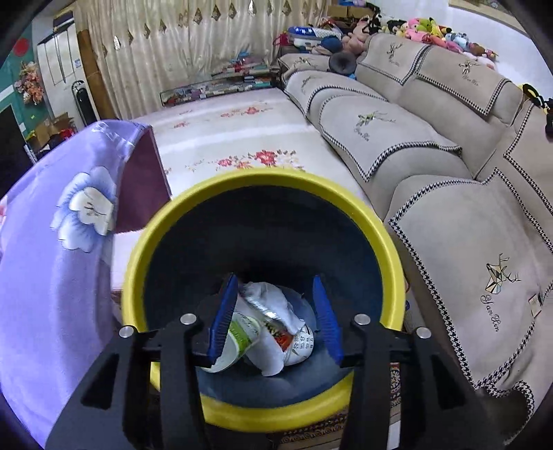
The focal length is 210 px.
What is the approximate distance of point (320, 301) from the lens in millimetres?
103

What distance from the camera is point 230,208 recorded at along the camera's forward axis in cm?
22.9

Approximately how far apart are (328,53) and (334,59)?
0.383 ft

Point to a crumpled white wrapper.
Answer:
[272, 301]

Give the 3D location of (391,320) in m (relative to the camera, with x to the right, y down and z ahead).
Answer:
(0.082, 0.066, 0.122)

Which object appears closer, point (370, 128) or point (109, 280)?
point (109, 280)

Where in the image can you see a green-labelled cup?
(238, 339)

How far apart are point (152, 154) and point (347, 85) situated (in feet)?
4.30

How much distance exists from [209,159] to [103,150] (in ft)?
2.92

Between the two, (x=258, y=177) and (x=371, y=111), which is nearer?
(x=258, y=177)

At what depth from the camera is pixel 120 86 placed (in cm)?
160.7

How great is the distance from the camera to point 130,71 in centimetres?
153.4

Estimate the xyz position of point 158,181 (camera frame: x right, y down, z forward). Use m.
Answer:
(-0.261, -0.100, 0.419)

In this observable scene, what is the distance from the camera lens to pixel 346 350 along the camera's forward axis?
0.208ft

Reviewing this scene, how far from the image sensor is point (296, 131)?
1.22 metres

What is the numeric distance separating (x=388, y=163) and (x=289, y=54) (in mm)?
1550

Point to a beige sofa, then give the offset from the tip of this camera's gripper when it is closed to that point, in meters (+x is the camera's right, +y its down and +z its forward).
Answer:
(431, 155), offset (0.590, -0.300, 0.475)

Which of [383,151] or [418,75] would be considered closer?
[383,151]

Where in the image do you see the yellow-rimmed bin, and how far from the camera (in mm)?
[270, 180], 216 mm

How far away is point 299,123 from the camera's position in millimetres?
1301

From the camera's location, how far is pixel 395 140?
2.092ft
